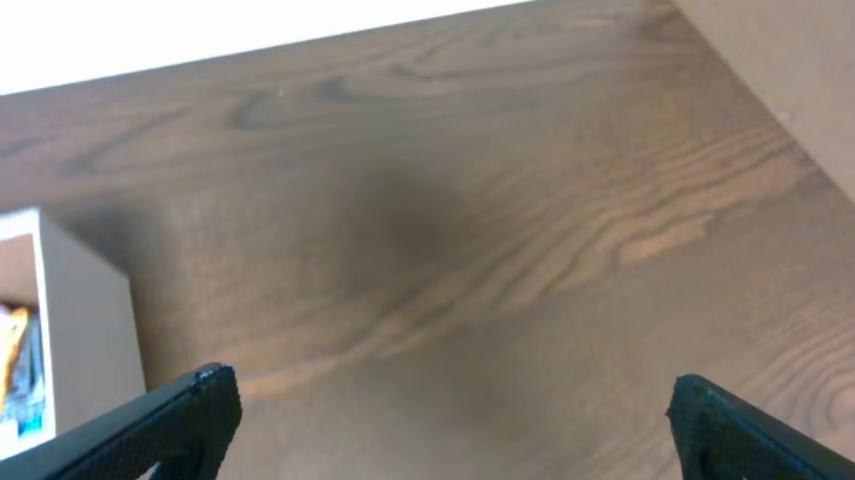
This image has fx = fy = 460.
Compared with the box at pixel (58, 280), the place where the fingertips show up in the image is lower.
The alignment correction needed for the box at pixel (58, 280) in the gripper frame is 0.222 metres to the left and 0.058 metres down.
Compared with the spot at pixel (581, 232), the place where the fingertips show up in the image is lower.
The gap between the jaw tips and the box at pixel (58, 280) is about 0.275 metres.
